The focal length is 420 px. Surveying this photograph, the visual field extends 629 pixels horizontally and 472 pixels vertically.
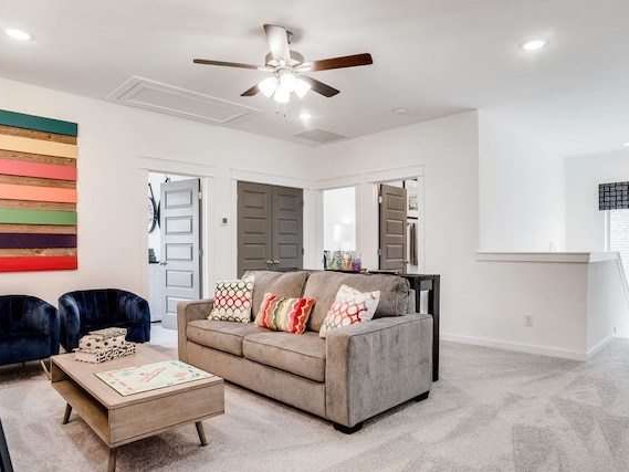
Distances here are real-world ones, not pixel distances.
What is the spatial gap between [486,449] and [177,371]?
1.74 m

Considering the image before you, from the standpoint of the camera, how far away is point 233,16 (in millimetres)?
2821

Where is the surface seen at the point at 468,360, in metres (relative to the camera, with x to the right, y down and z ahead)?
(1.47, 1.20, 4.01)

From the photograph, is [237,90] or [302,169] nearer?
[237,90]

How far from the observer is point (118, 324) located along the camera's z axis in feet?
12.8

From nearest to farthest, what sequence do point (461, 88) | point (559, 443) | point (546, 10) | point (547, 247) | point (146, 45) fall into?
1. point (559, 443)
2. point (546, 10)
3. point (146, 45)
4. point (461, 88)
5. point (547, 247)

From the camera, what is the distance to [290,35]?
3067 millimetres

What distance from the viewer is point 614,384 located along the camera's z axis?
3.29 m

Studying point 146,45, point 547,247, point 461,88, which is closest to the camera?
point 146,45

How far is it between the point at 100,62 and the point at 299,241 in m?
3.62

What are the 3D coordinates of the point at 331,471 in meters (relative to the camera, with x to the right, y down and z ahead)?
(0.08, 1.14, 2.03)

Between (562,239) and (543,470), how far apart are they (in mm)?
5848

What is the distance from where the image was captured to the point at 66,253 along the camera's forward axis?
4229 millimetres

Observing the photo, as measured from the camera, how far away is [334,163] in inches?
247

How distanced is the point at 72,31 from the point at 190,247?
2.89 m

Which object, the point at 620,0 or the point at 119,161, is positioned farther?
the point at 119,161

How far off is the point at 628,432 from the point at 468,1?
109 inches

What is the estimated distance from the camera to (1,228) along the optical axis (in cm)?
387

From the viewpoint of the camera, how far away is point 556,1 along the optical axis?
262cm

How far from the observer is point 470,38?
3.11 metres

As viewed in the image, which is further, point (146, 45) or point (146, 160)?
point (146, 160)

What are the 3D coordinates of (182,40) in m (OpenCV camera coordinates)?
(-0.99, -1.47, 3.17)

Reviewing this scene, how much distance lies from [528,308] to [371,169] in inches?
103
